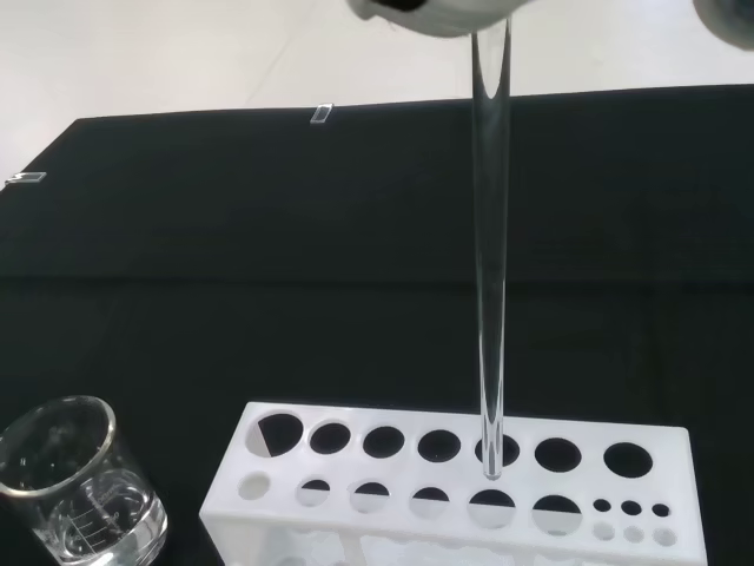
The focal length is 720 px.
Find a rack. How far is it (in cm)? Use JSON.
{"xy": [660, 453], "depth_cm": 33.2}
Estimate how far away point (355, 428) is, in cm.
36.9
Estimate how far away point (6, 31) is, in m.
3.14
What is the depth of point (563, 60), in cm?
203.3
